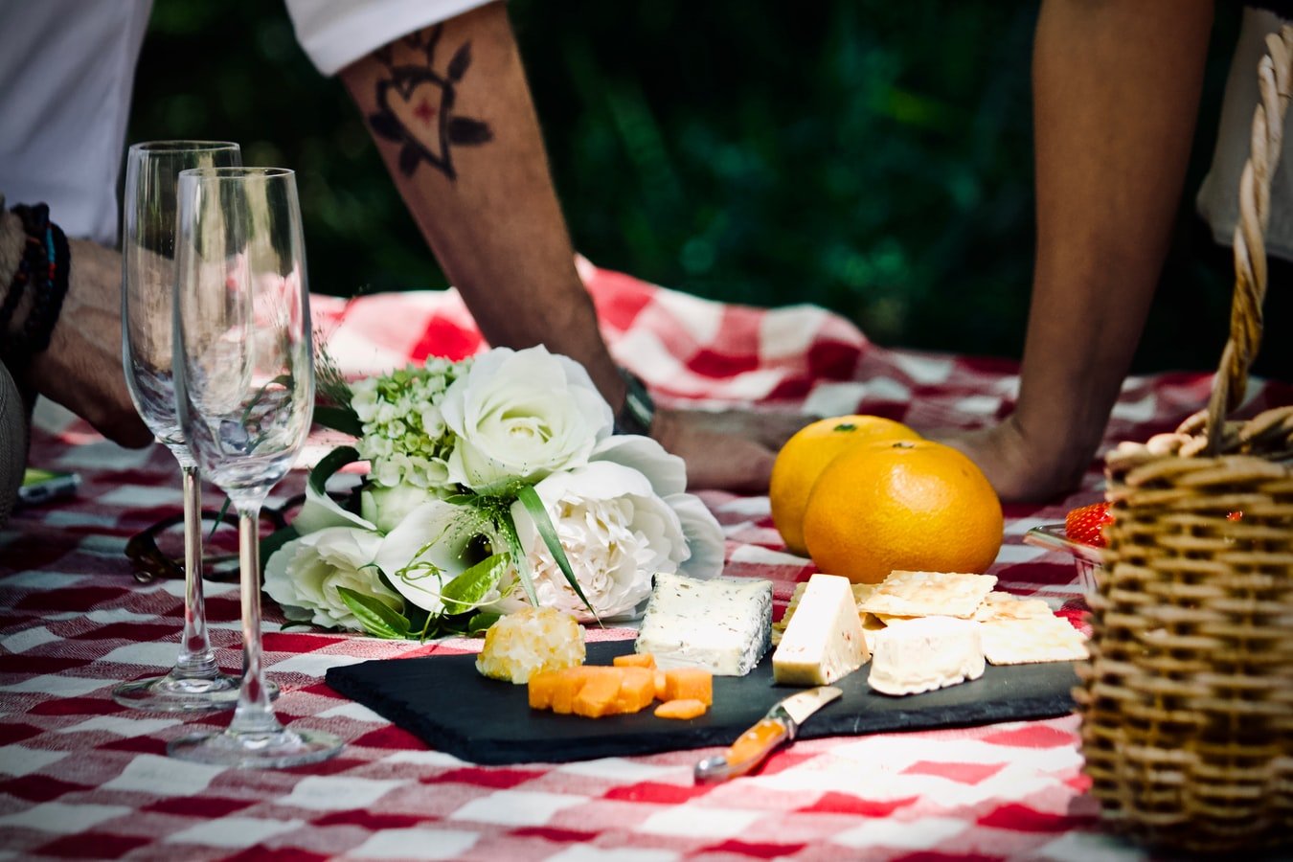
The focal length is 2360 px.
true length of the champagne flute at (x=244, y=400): 20.4 cm
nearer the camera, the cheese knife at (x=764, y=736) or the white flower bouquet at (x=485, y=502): the cheese knife
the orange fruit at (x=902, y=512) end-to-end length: 8.6 cm
